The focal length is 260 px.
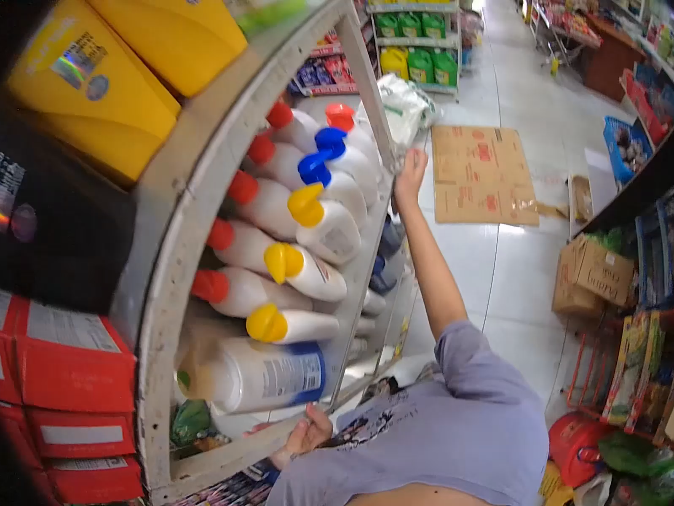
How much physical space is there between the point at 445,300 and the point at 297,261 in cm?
22.4

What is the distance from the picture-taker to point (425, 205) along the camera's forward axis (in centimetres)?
134.1

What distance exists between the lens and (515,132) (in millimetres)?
1246

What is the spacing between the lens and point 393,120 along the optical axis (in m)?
1.363

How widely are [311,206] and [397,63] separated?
1.808 meters

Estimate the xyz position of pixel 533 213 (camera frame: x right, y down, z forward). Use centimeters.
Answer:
(107.9, -22.4, 110.8)

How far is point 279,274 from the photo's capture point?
235 millimetres

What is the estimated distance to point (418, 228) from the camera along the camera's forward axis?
397 millimetres

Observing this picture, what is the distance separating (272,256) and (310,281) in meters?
0.055

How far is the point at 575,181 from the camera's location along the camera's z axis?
0.934 m

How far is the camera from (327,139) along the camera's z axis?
0.910 feet

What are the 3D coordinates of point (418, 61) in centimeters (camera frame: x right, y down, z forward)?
(53.3, -134.3, 137.0)

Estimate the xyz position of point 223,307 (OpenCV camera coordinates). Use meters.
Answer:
(-0.120, 0.056, 0.248)

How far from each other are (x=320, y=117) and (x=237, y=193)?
89.14 inches

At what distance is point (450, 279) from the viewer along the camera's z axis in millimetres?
360

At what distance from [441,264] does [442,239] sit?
97.8 cm

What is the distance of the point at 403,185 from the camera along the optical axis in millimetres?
398

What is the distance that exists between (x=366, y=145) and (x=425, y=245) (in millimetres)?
180
